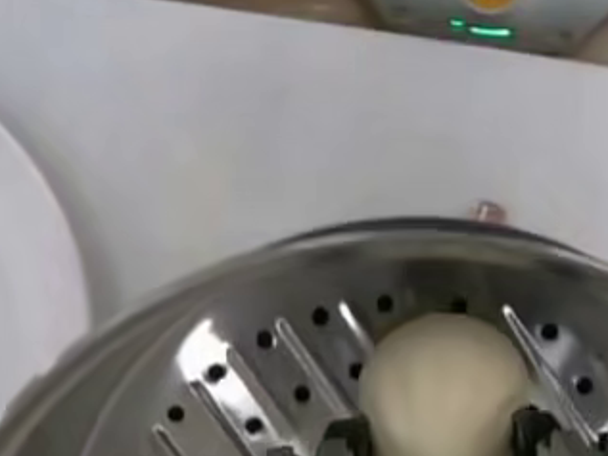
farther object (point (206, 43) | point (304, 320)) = point (206, 43)
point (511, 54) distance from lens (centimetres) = 35.8
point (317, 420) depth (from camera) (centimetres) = 25.8
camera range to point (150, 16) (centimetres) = 38.6
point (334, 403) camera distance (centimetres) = 25.5
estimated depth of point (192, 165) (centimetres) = 38.9
